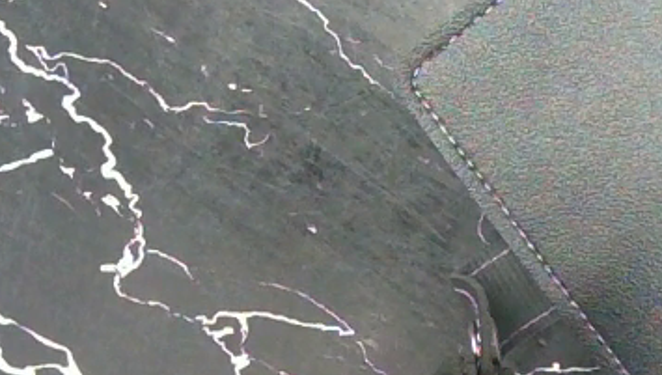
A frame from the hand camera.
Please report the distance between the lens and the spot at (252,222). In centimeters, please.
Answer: About 20.4 centimeters.
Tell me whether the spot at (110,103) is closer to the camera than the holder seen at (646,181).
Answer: No.
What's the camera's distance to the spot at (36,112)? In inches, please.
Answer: About 8.7 inches.
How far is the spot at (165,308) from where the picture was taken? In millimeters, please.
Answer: About 217 millimeters.
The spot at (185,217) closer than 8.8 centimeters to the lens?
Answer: No.
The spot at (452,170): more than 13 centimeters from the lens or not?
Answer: Yes.
